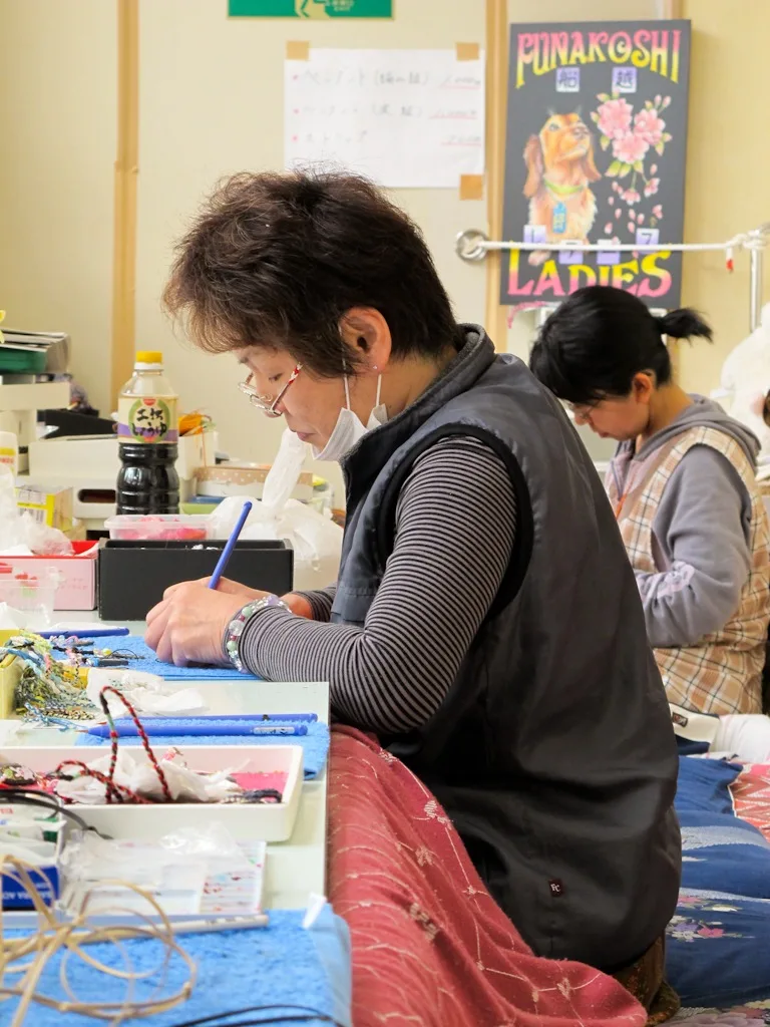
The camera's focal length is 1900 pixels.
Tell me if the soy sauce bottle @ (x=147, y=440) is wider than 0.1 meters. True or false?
false

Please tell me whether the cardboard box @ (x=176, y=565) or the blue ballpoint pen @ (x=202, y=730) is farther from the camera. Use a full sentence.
Of the cardboard box @ (x=176, y=565) and the blue ballpoint pen @ (x=202, y=730), the one sitting further away is the cardboard box.

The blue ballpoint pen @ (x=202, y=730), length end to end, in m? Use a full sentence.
From one end to the other, the blue ballpoint pen @ (x=202, y=730) is roughly 0.2 meters.

